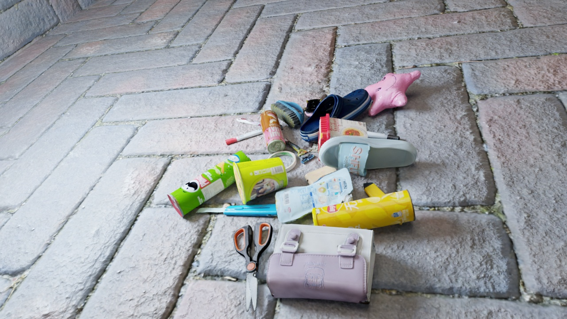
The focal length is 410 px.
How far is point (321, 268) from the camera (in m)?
0.77
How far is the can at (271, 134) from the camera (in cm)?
121.8
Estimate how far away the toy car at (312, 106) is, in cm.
130.8
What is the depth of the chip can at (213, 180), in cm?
109.4
